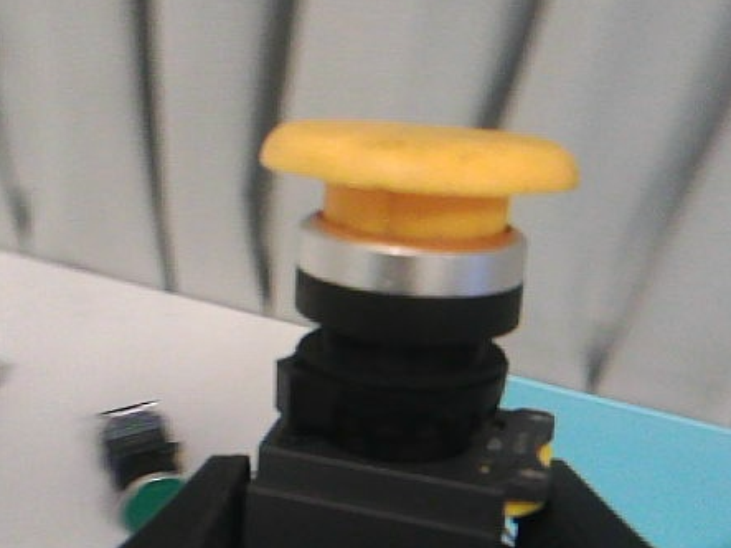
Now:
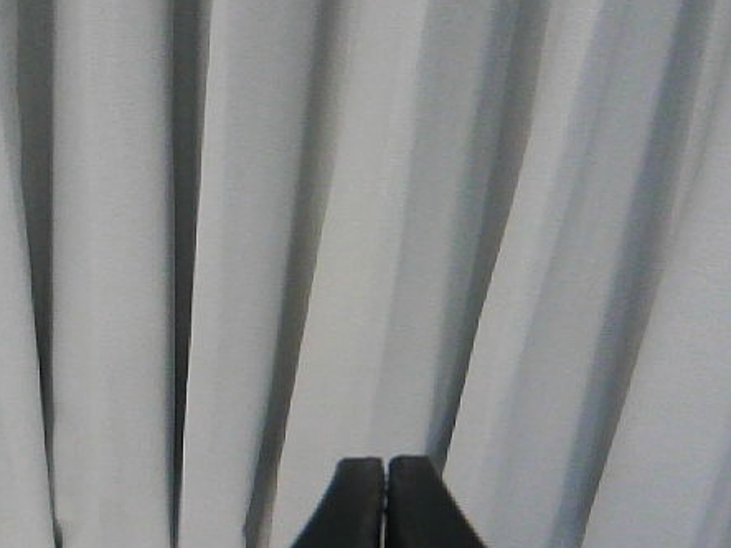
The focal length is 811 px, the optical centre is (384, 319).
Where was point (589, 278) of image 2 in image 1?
out of view
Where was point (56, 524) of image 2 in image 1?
[11, 191]
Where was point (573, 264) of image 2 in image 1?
out of view
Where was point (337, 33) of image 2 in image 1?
out of view
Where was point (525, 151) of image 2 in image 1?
out of view
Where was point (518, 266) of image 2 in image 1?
out of view
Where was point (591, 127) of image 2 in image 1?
out of view
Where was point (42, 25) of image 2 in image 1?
out of view
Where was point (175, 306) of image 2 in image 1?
out of view
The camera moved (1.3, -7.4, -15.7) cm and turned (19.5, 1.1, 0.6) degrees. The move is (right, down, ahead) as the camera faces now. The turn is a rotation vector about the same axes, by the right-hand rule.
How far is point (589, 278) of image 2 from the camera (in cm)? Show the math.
Same point in image 1: out of view, so can't triangulate
Depth ≈ 57.3 cm
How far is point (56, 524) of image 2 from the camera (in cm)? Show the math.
Same point in image 1: (11, 191)
Lens distortion: small
With the camera's turn undone = (11, 191) rotated by (-19.5, -1.1, -0.6) degrees = (-10, 474)
Shift in x = -10 − 56 = -66 px
Pixels from centre = -10 − 384 = -394 px
Depth = (focal length × move right − pixels from centre × move ahead) ÷ shift = (811 × 1.3 − (-394) × (-15.7)) ÷ (-66) = (1054.3 − 6185.8) ÷ (-66) = -5131.5 ÷ (-66) = 77.8 cm
